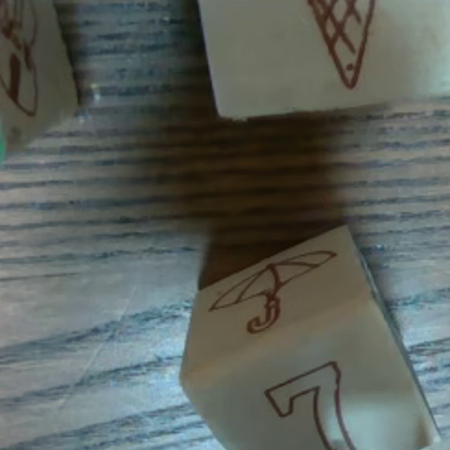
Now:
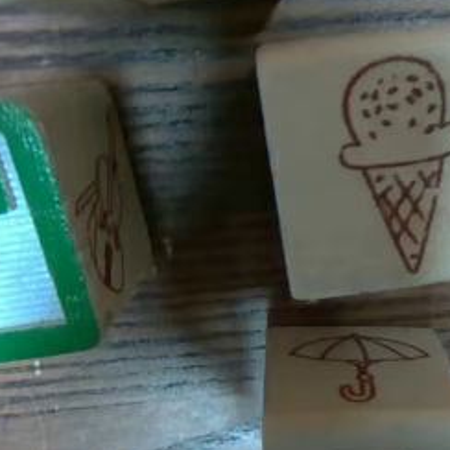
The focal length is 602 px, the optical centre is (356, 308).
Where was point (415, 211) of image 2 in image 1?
[352, 12]
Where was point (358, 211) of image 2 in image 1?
[289, 11]
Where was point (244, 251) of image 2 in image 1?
[180, 103]
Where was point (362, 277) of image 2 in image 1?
[294, 91]
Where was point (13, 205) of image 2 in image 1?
out of view
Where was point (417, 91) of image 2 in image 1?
out of view
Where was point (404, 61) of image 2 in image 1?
out of view
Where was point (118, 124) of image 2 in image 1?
out of view
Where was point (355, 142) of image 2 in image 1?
out of view
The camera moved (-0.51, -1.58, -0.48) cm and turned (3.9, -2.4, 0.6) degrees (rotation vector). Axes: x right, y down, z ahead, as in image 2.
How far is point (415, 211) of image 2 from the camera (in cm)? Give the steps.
Match in image 1: (352, 12)
Lens distortion: small
With the camera's turn undone = (352, 12) rotated by (-3.9, 2.4, -0.6) degrees = (374, 61)
Shift in y = 61 − 211 = -150 px
Pixels from centre = 61 − 308 = -247 px
Depth = (focal length × move down − pixels from centre × move ahead) ÷ shift = (602 × (-1.58) − (-247) × (-0.48)) ÷ (-150) = (-951.16 − 118.56) ÷ (-150) = -1069.72 ÷ (-150) = 7.1 cm
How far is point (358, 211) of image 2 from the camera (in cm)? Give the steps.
Match in image 1: (289, 11)
Lens distortion: small
With the camera's turn undone = (289, 11) rotated by (-3.9, 2.4, -0.6) degrees = (313, 62)
Shift in y = 62 − 211 = -149 px
Pixels from centre = 62 − 308 = -246 px
Depth = (focal length × move down − pixels from centre × move ahead) ÷ shift = (602 × (-1.58) − (-246) × (-0.48)) ÷ (-149) = (-951.16 − 118.08) ÷ (-149) = -1069.24 ÷ (-149) = 7.2 cm
